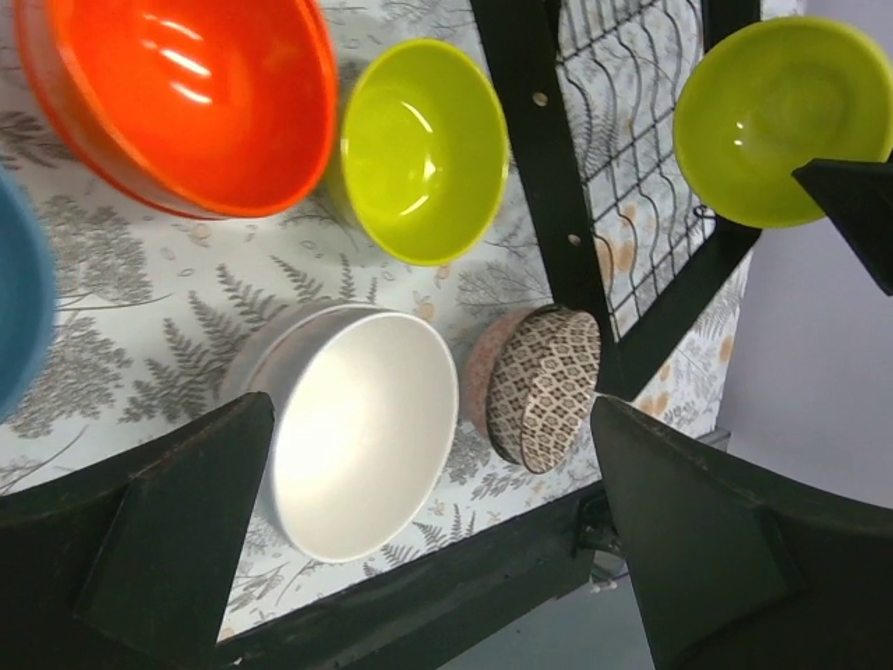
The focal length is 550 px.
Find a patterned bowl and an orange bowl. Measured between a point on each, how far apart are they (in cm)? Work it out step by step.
Patterned bowl: pixel (540, 397), depth ≈ 35.7 cm
Orange bowl: pixel (193, 105), depth ≈ 21.5 cm
Offset across the image ≈ 20.9 cm
Depth offset = 35.7 − 21.5 = 14.2 cm
Distance = √(offset across the image² + depth offset²) = √(20.9² + 14.2²) = 25.3 cm
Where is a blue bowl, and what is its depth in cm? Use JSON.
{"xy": [25, 261], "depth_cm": 16.8}
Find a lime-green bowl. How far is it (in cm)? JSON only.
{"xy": [791, 91], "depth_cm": 29.8}
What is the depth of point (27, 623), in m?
0.063
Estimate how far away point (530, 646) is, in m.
0.579
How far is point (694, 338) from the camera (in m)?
0.681
